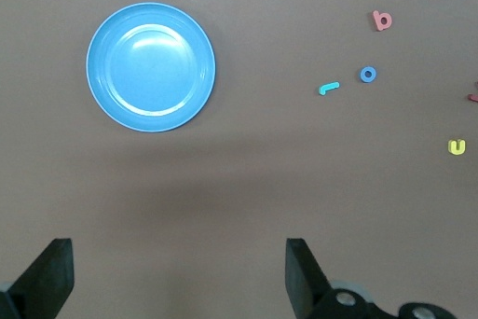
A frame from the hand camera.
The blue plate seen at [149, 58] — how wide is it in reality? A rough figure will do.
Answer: 20 centimetres
